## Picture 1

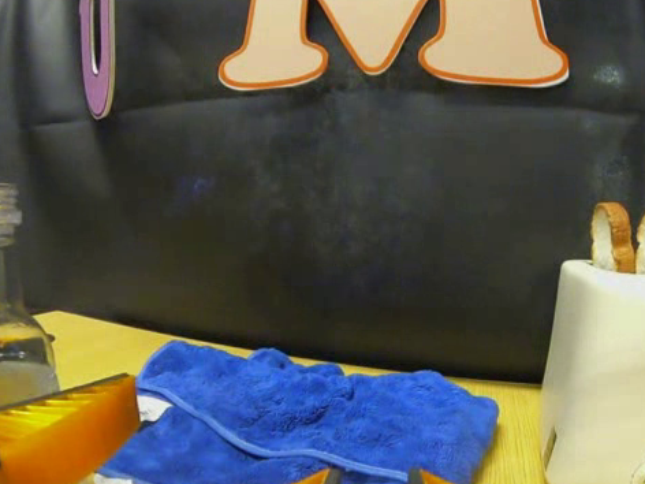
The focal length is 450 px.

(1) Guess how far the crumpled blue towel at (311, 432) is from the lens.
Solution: Close to 0.282 m.
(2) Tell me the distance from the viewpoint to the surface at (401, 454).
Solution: Somewhere near 0.234 m.
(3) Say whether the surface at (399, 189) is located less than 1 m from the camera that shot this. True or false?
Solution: true
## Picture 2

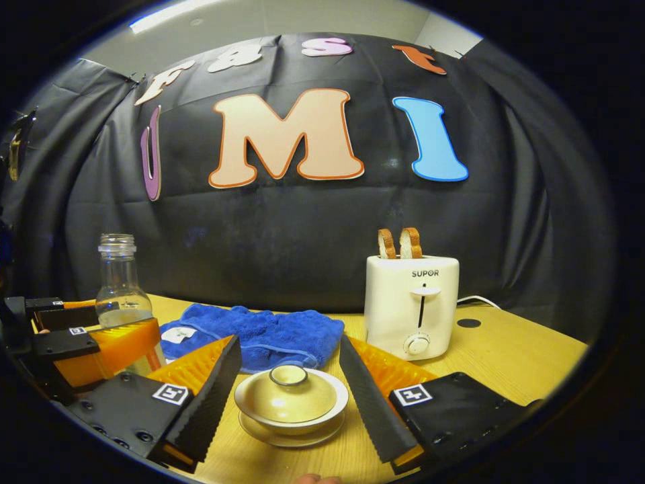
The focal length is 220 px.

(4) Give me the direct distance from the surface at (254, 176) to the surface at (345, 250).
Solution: Roughly 0.297 m in a straight line.
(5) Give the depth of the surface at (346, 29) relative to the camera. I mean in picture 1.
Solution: Roughly 0.432 m.
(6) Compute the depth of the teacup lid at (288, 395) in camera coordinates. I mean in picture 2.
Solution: The depth is 0.120 m.
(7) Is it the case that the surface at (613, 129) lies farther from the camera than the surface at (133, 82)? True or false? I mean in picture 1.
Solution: false
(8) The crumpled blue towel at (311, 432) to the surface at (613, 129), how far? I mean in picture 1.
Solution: Around 0.427 m, point to point.
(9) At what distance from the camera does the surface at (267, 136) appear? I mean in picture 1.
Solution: It's roughly 0.487 m from the lens.
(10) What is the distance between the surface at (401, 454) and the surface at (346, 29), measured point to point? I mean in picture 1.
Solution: ~0.462 m
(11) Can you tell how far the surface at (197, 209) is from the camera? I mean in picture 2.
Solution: 0.499 m or so.
